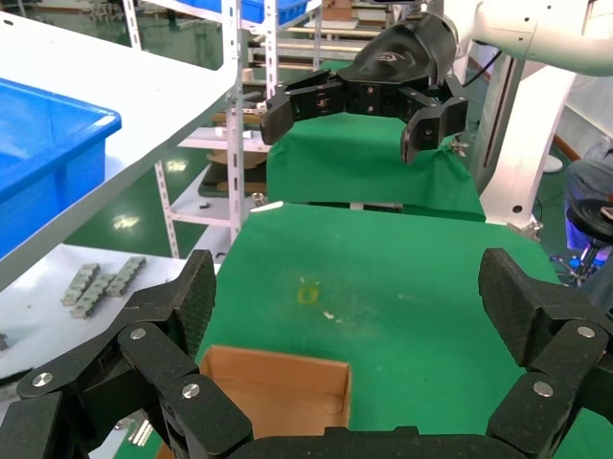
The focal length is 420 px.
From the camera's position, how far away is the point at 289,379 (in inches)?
20.86

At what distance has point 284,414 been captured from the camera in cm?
50.4

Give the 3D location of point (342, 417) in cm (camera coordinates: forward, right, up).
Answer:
(48.6, 4.3, -22.2)

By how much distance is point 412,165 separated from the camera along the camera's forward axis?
53.78 inches

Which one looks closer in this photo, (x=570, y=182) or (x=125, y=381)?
(x=125, y=381)

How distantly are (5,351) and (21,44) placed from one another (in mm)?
535

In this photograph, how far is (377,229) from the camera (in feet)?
2.87

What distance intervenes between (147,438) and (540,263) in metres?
0.73

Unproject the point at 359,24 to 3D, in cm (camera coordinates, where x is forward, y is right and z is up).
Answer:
(442.5, 56.8, 218.5)

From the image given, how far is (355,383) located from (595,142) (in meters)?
3.42

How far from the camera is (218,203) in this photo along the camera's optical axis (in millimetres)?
1874

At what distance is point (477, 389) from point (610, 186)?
6.007 feet

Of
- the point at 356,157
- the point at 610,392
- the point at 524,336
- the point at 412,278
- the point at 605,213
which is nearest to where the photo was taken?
the point at 610,392

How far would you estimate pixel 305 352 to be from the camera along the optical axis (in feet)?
1.95

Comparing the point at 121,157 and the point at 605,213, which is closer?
the point at 121,157

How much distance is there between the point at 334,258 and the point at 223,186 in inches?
50.67

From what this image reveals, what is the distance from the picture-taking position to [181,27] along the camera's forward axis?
466.5cm

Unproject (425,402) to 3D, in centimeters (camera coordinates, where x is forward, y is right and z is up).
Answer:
(53.2, 15.5, -22.4)

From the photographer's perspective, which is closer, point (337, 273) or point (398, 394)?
point (398, 394)

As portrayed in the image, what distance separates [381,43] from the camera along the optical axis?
34.8cm

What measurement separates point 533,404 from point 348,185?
1367 millimetres

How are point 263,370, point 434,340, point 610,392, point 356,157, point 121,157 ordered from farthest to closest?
point 356,157 → point 434,340 → point 263,370 → point 121,157 → point 610,392

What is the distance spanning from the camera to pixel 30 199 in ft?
0.99
